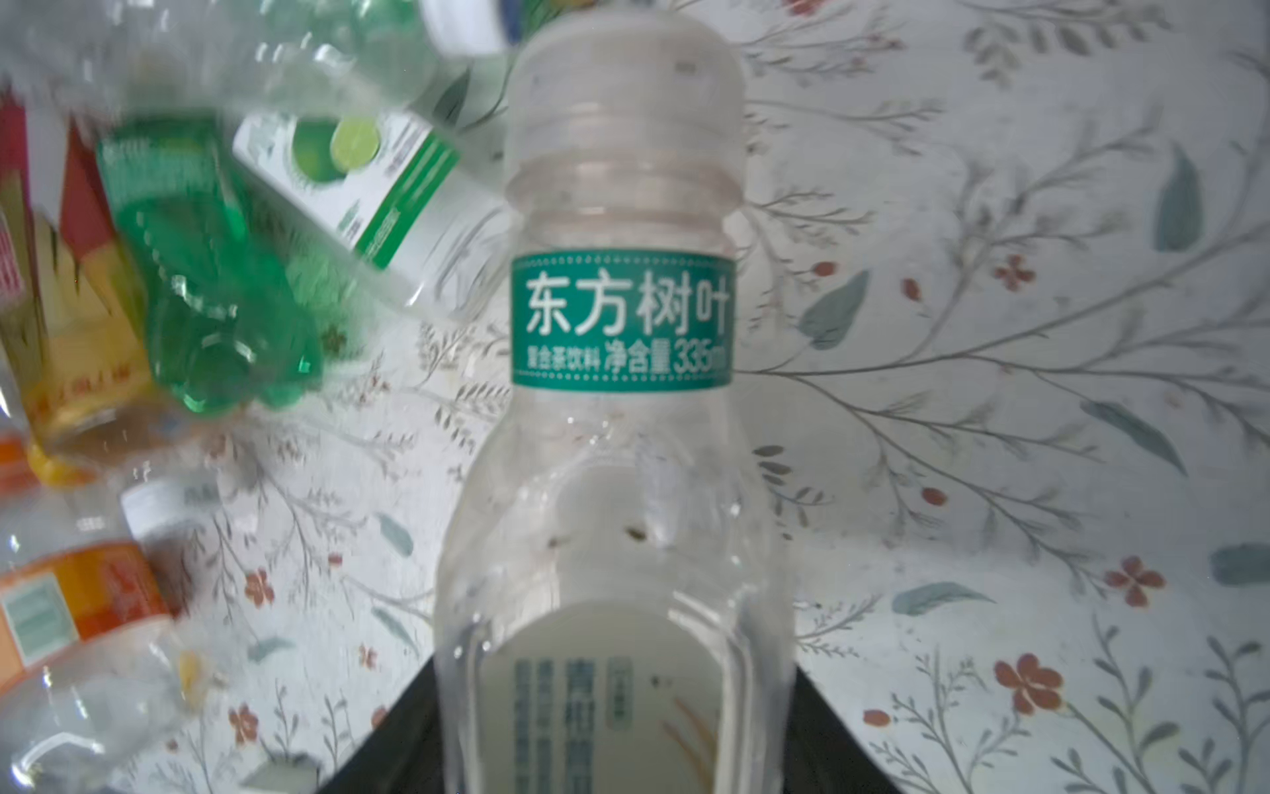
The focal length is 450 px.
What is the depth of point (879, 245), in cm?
16.9
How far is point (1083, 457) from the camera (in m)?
0.152
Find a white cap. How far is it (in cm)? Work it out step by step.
Location: (456, 31)
Opposite edges: (426, 28), (504, 28)
Span in the image = 504 − 426 = 78 px
Real span ≈ 2.2 cm
Depth = focal length × real span / span in the image = 450 × 2.2 / 78 = 12.7 cm
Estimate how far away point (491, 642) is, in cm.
6.4
